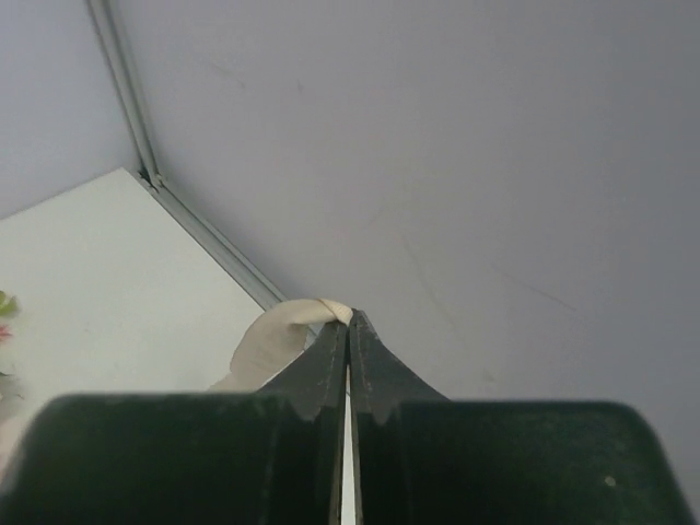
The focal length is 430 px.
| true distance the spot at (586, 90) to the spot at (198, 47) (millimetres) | 410 |
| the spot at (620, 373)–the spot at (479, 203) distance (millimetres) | 164 |
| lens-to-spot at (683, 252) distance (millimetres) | 242 |
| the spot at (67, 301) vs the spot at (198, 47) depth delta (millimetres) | 110 |
